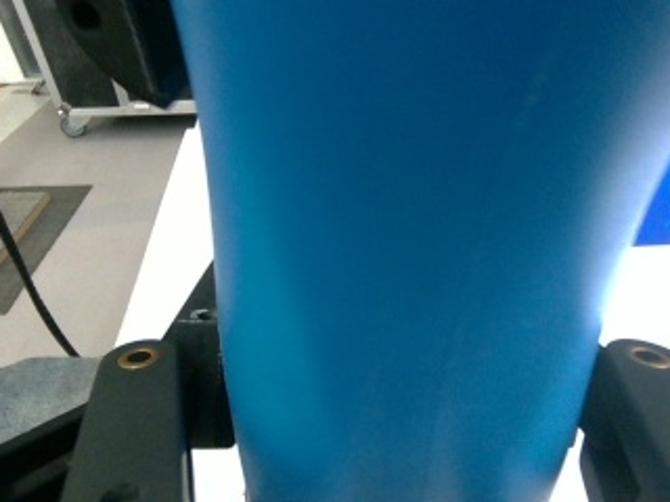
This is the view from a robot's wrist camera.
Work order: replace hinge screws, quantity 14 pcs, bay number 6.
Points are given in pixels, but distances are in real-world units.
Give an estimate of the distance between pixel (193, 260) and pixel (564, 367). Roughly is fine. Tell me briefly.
About 0.26 m, straight-line.
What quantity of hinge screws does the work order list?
The work order lists 14 pcs of hinge screws.
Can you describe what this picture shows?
A large, smooth blue object fills the middle of the view between black gripper parts, with a white surface behind it and a grey floor with a dark mat off to the left.
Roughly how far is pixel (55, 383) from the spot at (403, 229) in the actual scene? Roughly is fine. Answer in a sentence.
My estimate is 0.34 m.
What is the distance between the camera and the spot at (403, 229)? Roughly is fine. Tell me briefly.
Roughly 0.05 m.
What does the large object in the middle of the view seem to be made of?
Smooth plastic, by the look of it
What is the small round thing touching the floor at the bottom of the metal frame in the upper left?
It is a caster wheel.
